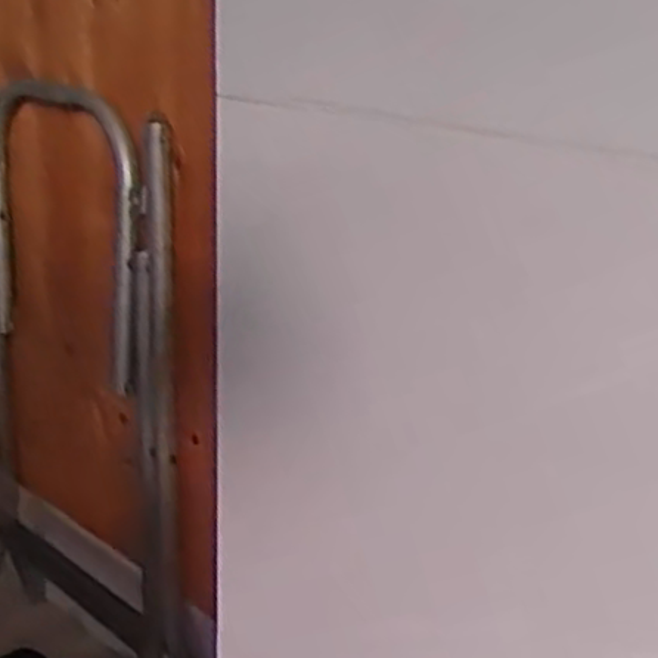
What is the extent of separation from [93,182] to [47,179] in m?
0.09

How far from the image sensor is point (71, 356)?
4.010 feet

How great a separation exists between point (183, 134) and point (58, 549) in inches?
23.31

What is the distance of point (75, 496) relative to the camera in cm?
131.2

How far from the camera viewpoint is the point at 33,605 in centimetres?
148.9

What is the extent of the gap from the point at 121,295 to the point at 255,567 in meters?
0.54

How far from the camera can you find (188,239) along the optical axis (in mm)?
1005

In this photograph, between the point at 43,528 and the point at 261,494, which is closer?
the point at 261,494

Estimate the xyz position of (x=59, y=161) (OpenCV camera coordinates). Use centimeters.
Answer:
(-31.2, -19.4, 113.0)

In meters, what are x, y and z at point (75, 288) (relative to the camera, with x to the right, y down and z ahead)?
(-0.302, -0.049, 1.171)

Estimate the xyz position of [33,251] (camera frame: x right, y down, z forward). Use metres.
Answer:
(-0.365, -0.096, 1.208)

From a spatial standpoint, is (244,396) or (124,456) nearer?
(244,396)

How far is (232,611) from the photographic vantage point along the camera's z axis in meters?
0.57

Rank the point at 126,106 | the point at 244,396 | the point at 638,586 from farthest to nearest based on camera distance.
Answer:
the point at 126,106 → the point at 244,396 → the point at 638,586

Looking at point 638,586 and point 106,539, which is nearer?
point 638,586

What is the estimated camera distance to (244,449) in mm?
574

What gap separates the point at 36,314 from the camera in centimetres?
125.0

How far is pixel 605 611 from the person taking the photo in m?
0.39

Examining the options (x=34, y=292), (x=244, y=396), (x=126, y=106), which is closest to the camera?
(x=244, y=396)

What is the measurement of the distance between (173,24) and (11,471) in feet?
2.35

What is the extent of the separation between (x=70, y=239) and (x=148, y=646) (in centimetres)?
48.9

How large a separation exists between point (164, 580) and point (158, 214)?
42.6cm

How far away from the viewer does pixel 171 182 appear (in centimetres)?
100.1
